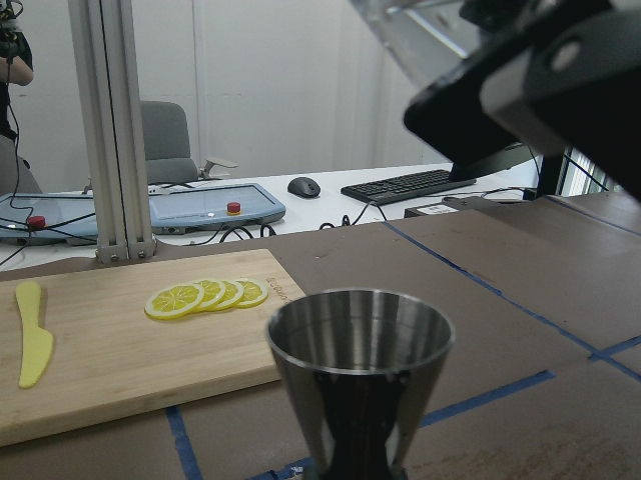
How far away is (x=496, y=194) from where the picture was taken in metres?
1.316

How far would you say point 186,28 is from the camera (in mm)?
2268

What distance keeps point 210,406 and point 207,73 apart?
90.99 inches

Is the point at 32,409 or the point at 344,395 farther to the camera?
the point at 32,409

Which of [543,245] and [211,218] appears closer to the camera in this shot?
[543,245]

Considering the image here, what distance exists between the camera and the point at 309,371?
0.346 ft

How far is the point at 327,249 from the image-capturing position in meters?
0.669

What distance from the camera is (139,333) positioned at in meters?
0.423

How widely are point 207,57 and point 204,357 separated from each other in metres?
2.274

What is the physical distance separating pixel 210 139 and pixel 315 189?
1.474 meters

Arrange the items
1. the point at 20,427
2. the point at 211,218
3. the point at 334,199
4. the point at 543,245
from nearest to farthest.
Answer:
the point at 20,427
the point at 543,245
the point at 211,218
the point at 334,199

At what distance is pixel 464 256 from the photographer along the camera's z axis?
0.668 metres

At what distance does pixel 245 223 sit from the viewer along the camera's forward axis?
100.2cm

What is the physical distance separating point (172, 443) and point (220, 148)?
93.64 inches

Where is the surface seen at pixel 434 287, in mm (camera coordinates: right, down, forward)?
(140, 55, 575)

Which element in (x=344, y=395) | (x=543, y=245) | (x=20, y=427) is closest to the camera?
(x=344, y=395)

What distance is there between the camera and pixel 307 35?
8.406 feet

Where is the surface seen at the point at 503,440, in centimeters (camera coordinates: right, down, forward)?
(13.7, 14.9, 35.0)

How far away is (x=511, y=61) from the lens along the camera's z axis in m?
0.086

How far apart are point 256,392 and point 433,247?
396mm

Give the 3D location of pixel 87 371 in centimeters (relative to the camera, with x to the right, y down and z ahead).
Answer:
(-18.7, 10.3, 37.2)

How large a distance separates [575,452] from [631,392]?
0.362ft
